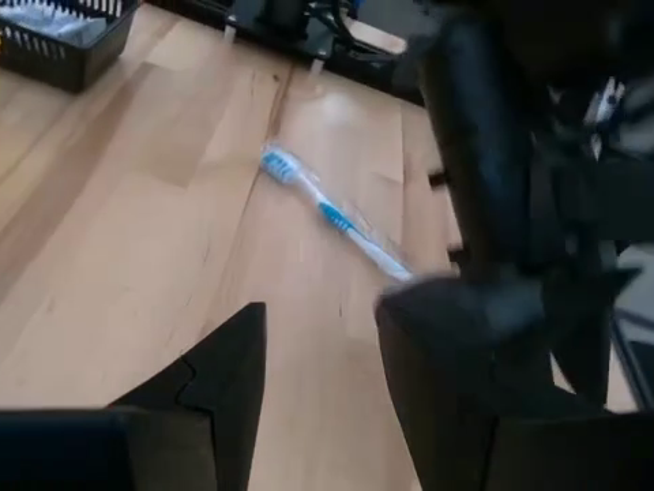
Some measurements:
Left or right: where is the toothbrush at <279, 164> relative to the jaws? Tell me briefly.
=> I'd say left.
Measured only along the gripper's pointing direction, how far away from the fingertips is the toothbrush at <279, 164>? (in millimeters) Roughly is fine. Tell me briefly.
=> Close to 279 mm.
